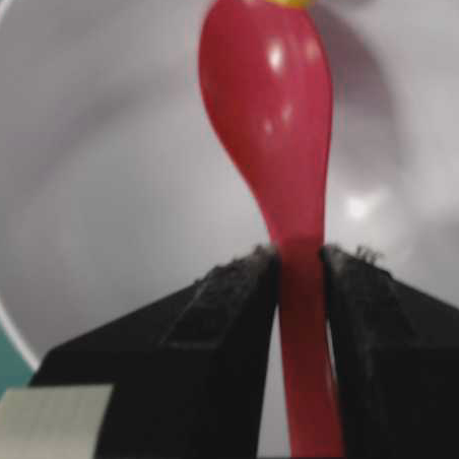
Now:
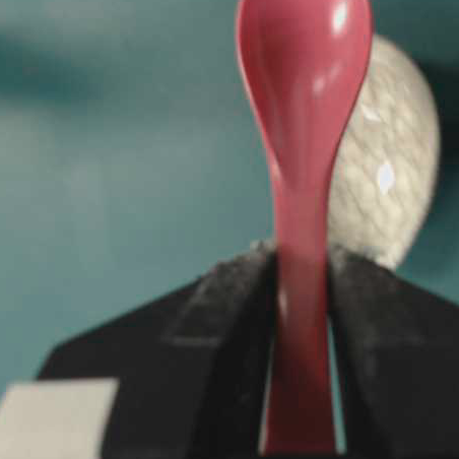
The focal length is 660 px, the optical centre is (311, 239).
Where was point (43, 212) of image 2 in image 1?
out of view
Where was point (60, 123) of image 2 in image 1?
out of view
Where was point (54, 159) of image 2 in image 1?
out of view
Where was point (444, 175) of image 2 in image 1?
out of view
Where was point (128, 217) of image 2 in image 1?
out of view
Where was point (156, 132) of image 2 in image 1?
out of view
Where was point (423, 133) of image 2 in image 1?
out of view
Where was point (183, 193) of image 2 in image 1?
out of view
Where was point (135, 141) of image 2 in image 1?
out of view
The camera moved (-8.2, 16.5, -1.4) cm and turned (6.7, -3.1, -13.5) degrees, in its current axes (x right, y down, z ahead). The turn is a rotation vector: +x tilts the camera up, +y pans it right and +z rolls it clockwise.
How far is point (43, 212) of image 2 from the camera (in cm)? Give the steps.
Match in image 1: out of view, so can't triangulate
Depth by eye ≈ 32.1 cm
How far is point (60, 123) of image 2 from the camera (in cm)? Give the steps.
Match in image 1: out of view, so can't triangulate
Depth by eye ≈ 31.5 cm
